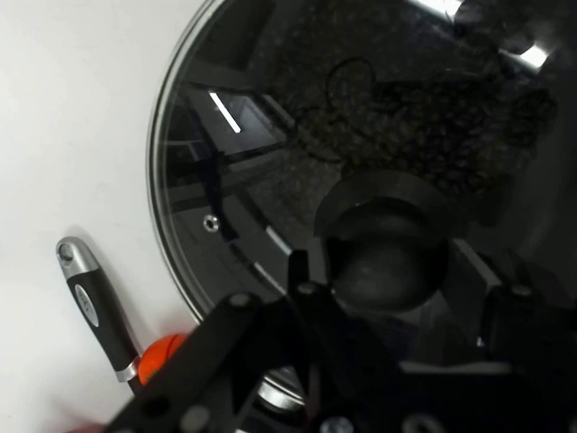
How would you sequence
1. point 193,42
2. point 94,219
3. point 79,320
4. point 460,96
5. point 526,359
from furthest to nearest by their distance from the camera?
point 79,320 → point 94,219 → point 460,96 → point 193,42 → point 526,359

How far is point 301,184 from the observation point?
309 mm

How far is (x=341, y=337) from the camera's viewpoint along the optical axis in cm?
9.8

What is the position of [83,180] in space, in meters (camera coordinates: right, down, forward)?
(-0.165, -0.029, 0.361)

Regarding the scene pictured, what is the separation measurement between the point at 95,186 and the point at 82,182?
1.2cm

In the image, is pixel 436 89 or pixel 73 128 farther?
pixel 73 128

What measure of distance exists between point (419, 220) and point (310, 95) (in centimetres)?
16.0

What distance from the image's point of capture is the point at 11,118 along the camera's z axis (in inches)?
14.04

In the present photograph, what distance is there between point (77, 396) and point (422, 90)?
411mm

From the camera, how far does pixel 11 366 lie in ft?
1.417

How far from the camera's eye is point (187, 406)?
86 mm

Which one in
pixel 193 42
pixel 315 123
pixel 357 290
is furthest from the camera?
pixel 315 123

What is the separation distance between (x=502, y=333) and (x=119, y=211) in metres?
0.320

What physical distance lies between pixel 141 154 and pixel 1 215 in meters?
0.144

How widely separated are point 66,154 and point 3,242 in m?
0.107

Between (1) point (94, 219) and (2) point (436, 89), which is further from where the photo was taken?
(1) point (94, 219)

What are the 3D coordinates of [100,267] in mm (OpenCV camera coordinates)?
(-160, 43, 380)

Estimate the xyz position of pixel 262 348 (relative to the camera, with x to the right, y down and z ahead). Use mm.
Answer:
(-7, 35, 116)

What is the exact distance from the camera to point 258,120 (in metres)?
0.297

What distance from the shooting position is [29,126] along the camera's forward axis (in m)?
0.356

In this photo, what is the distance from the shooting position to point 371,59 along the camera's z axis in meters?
0.285

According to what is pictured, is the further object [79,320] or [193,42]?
[79,320]

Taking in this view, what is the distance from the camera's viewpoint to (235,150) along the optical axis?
0.992ft
